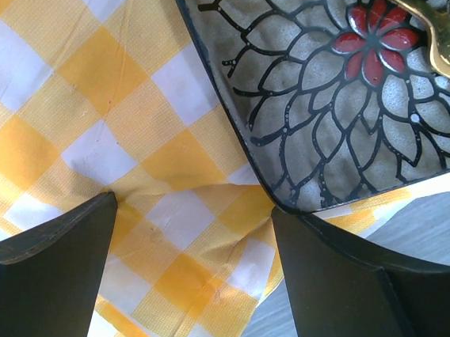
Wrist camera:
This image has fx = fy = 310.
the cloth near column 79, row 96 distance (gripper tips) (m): 0.07
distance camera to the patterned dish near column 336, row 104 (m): 0.12
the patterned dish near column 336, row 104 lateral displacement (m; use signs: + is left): -0.06
